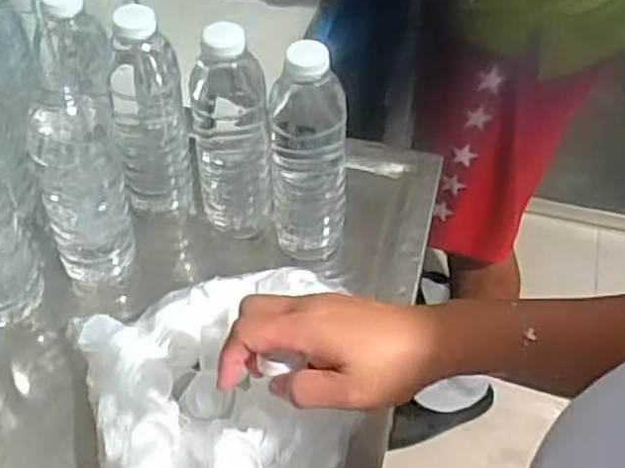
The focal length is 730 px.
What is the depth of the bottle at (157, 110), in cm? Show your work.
Edges: (134, 3), (161, 216)
True size ~ 17.8 cm
Size in the image = sqrt((161 - 134)**2 + (216 - 3)**2) = 215 px
Distance = focal length * true size / size in the image = 730 * 17.8 / 215 = 60.4 cm
